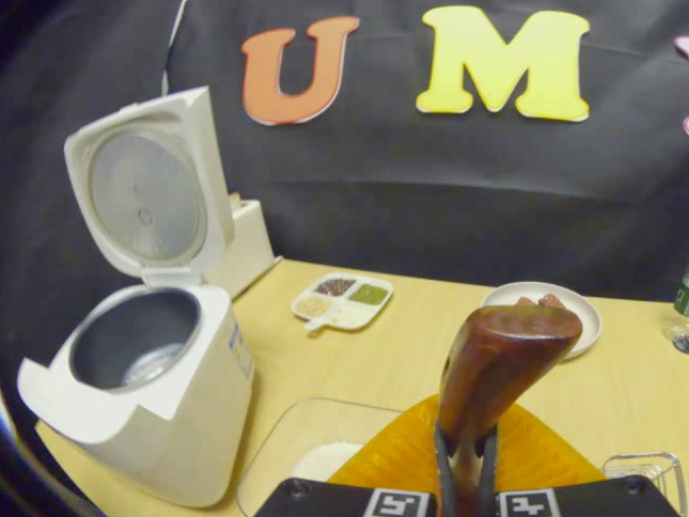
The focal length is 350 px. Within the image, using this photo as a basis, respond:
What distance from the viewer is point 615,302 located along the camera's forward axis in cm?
47.6

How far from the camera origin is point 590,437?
25.9 centimetres

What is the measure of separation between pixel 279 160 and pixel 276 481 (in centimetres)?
74.4

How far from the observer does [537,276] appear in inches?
25.46

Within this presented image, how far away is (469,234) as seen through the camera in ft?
2.244

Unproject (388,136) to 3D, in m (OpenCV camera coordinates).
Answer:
(0.079, -0.295, 0.691)

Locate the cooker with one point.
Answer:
[144, 406]

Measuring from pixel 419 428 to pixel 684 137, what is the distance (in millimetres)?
789

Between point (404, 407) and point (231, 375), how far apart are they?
8.20 inches

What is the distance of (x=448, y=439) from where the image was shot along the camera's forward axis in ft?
0.328

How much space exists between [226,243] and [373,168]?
1.470 ft

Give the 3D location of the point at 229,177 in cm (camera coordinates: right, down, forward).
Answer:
(-33.0, -24.0, 88.7)

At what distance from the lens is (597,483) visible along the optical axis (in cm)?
5.0

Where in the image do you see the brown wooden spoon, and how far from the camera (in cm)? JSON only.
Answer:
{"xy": [507, 351], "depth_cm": 7.1}

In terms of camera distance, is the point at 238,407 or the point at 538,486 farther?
the point at 238,407

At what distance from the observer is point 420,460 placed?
8.8 cm

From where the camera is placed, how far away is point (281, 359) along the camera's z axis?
1.635 feet

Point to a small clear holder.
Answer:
(647, 472)

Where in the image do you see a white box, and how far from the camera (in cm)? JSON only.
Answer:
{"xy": [252, 244], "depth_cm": 72.0}

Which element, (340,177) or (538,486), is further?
(340,177)

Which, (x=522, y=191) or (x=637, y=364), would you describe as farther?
(x=522, y=191)
